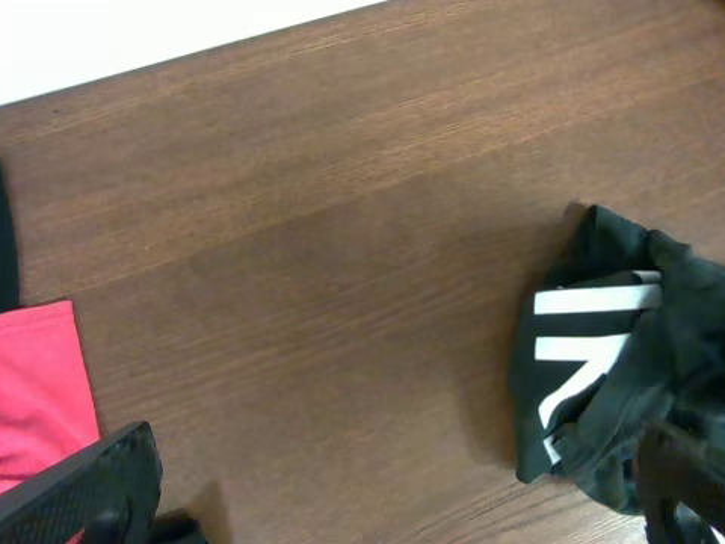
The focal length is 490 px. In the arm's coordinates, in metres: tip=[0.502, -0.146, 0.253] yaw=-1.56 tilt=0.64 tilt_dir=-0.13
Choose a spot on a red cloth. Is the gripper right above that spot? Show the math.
Red cloth: pixel (3, 401)
Where the gripper would land: (359, 385)
Error right in the image ≈ -0.228 m
Error up in the image ≈ -0.012 m
Image right, in the arm's axes = (cos(yaw), sin(yaw)) = (cos(-1.56), sin(-1.56)) = (0.011, -1.000)
Image up, in the arm's axes = (-sin(yaw), cos(yaw)) = (1.000, 0.011)
Move = error right · image right + error up · image up = -0.228 · (0.011, -1.000) + (-0.012) · (1.000, 0.011) = (-0.015, 0.228) m
Target = tip + move = (0.502, -0.146) + (-0.015, 0.228) = (0.487, 0.082) m
Distance to move = √((-0.015)² + 0.228²) = 0.228 m
Lined up (within 0.02 m)? 0.228 ≥ 0.02, so no
